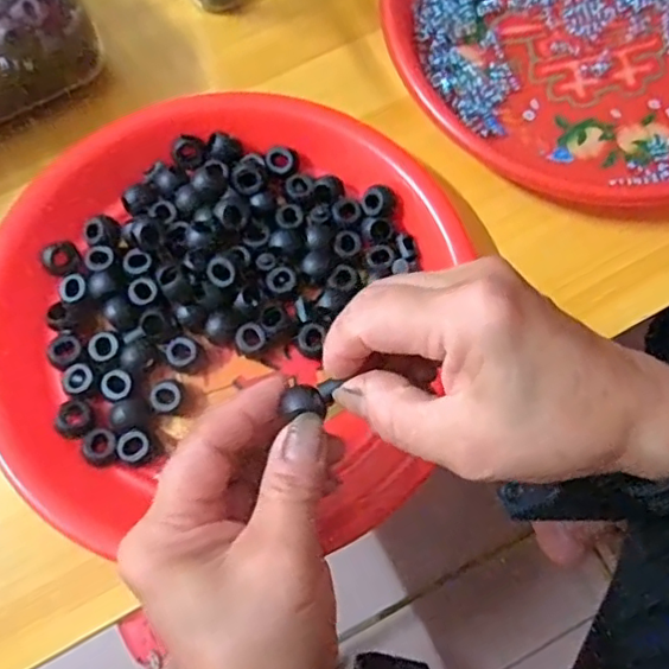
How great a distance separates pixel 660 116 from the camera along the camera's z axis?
374 millimetres

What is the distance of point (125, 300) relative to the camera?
338mm

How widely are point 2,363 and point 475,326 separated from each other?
228 millimetres

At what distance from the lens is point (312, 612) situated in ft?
0.74

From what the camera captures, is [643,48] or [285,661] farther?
[643,48]

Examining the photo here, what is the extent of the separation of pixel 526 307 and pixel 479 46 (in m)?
0.24

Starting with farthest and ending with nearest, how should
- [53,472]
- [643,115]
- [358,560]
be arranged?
[358,560] > [643,115] > [53,472]

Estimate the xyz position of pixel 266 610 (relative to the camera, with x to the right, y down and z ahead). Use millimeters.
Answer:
(-20, 85, 217)

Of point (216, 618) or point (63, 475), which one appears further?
point (63, 475)

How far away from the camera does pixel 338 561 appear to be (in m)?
0.76

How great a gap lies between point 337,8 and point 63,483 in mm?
297

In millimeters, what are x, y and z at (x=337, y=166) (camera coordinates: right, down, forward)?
(3, -88, 361)

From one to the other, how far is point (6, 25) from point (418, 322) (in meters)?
0.26

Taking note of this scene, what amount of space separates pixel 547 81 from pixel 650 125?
0.207 ft

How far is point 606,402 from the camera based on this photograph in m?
0.21

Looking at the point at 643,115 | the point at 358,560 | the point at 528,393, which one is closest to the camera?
the point at 528,393

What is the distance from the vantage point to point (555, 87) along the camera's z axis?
0.38 metres

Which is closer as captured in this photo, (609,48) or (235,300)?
(235,300)

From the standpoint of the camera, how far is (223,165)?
360 mm

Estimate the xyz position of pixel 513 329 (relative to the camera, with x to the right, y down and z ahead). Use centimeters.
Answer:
(5.5, -0.2, 20.6)

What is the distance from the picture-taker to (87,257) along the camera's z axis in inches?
13.72

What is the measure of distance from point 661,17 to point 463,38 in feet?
0.40

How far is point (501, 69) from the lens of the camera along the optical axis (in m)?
0.38
